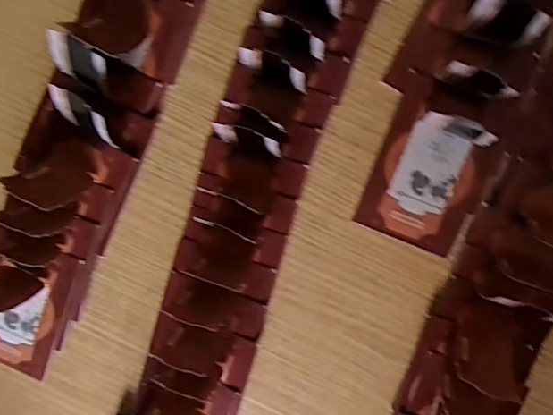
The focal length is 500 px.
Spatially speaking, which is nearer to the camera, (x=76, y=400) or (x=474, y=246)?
(x=474, y=246)

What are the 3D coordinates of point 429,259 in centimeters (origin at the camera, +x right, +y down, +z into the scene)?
(8.2, 2.8, 26.3)

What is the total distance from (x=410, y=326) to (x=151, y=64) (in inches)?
7.78

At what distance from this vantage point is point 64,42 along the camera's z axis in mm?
242

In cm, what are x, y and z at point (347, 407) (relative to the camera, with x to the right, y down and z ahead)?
(4.0, 11.4, 28.2)

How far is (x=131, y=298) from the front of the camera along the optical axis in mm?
295

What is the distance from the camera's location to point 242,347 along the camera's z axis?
0.277m

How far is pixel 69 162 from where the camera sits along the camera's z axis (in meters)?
0.278

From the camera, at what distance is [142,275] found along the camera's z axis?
0.291m

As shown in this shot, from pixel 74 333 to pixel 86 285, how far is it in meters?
0.029

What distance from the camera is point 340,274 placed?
273 mm

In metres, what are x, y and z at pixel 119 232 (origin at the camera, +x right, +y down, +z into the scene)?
(-0.089, 0.014, 0.288)

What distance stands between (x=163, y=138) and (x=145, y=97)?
0.023 metres

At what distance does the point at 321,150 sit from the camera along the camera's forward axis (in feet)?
0.872

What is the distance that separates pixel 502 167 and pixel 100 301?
0.773 feet

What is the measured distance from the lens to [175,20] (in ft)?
0.873

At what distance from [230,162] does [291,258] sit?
0.207 ft

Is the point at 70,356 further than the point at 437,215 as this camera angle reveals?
Yes

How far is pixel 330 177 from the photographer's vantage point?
0.875 ft

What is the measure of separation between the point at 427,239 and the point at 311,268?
0.213 feet

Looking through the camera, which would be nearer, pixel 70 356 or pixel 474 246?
pixel 474 246
